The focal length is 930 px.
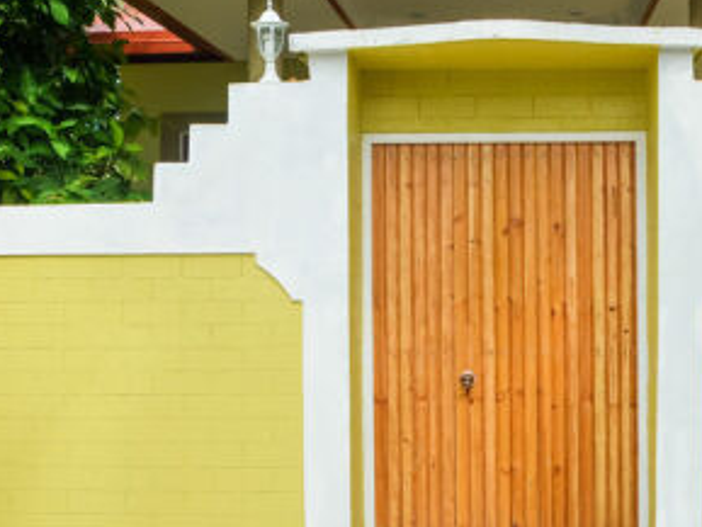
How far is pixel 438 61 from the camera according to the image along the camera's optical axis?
455 cm

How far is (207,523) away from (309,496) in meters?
0.51

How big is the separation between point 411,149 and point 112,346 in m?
1.73

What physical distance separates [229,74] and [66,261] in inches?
166

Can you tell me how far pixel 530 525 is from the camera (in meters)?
4.66

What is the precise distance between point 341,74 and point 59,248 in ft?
5.21

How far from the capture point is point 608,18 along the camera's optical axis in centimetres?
761

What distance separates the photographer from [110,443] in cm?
474

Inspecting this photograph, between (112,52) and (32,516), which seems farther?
(112,52)

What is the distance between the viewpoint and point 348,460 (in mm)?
4502

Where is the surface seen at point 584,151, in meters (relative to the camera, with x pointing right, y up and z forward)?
(1.17, 0.56, 4.54)

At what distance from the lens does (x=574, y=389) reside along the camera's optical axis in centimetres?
458

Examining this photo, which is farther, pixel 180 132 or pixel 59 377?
pixel 180 132

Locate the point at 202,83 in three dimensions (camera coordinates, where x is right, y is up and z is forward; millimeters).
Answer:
(-1301, 1628, 8669)

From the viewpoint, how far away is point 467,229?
15.3 feet

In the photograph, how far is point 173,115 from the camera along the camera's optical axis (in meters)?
8.74

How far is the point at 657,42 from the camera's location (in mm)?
4121

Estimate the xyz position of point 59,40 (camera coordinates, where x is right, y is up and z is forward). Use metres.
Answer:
(-1.88, 1.48, 6.48)

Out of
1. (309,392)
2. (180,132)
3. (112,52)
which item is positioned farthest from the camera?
(180,132)

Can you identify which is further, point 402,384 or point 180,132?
point 180,132

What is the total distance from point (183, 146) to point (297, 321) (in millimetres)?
4299

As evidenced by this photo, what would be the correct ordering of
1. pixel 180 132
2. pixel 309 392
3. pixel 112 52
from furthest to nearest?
pixel 180 132, pixel 112 52, pixel 309 392

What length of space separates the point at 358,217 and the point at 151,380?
1.25 m
